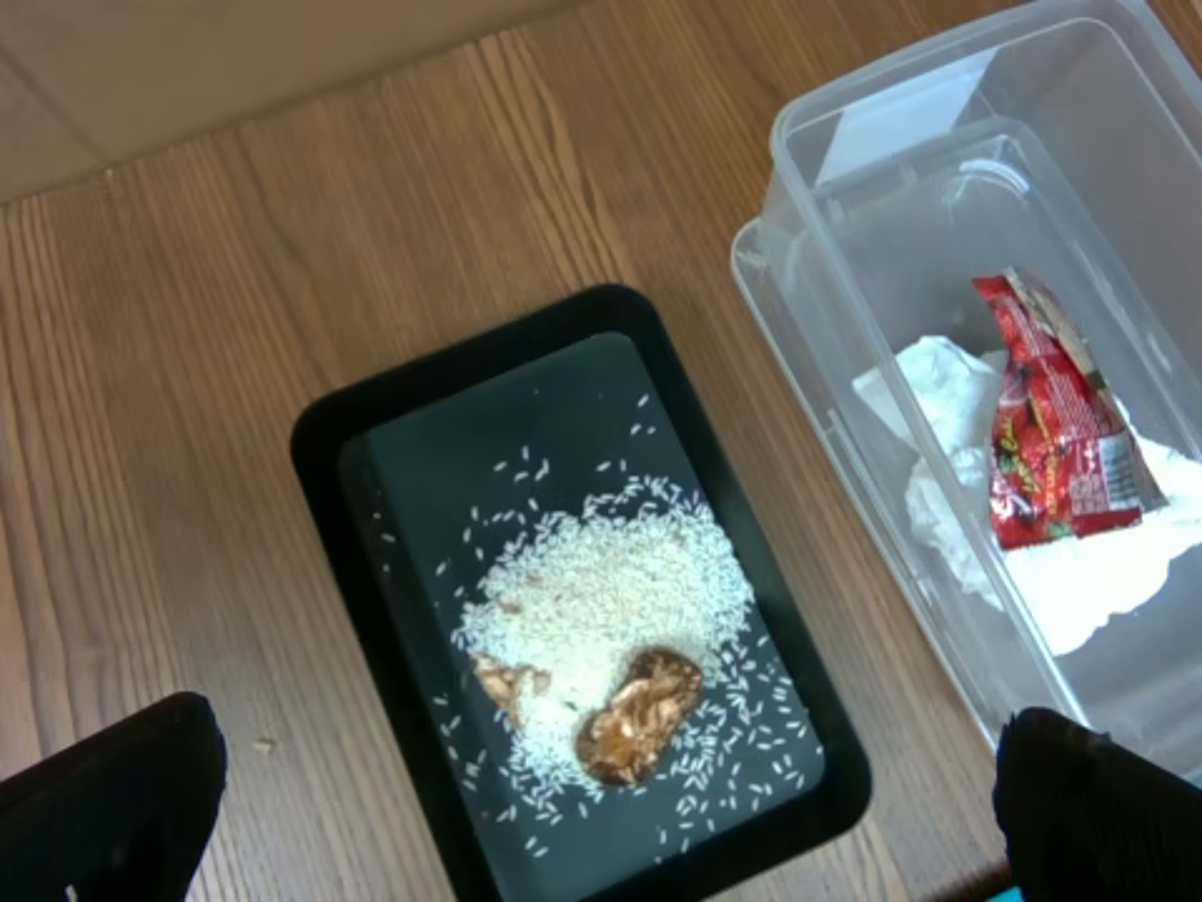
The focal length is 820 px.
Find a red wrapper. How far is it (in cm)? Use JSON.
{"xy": [1053, 429], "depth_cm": 36.3}
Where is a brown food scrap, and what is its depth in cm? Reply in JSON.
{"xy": [642, 710], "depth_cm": 38.2}
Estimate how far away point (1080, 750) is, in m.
0.081
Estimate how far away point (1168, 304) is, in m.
0.417
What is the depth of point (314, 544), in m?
0.406
